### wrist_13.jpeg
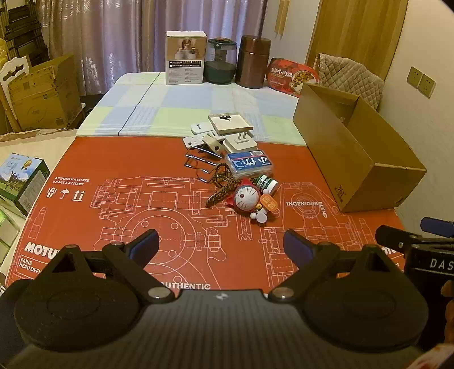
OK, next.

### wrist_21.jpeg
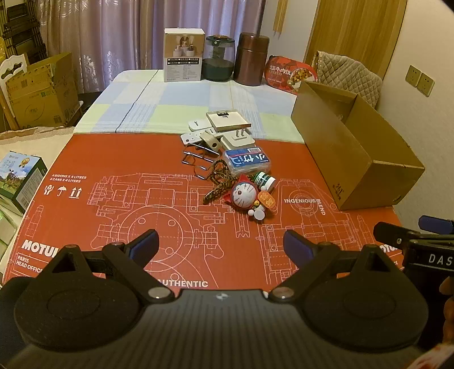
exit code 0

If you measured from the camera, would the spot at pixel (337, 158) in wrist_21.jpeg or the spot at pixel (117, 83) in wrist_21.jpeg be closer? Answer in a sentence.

The spot at pixel (337, 158) in wrist_21.jpeg is closer.

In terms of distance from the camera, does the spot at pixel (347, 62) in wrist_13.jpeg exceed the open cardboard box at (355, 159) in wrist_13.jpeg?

Yes

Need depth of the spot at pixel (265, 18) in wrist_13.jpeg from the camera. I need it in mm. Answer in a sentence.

It's 1153 millimeters away.

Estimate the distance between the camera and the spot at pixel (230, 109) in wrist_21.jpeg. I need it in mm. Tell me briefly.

580 millimeters, roughly.

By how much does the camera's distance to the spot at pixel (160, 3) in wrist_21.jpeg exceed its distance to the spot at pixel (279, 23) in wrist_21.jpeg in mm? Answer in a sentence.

The spot at pixel (160, 3) in wrist_21.jpeg sits 149 millimeters further back.

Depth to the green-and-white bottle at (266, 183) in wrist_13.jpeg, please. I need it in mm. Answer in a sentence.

That's 366 millimeters.

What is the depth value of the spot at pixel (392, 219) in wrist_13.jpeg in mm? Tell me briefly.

Estimated at 364 millimeters.

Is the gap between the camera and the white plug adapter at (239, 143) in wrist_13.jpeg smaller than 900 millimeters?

Yes

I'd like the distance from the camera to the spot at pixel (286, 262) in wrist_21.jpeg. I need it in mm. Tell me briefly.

291 millimeters.

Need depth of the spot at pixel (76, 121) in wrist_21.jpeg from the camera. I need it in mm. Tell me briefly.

About 1134 millimeters.

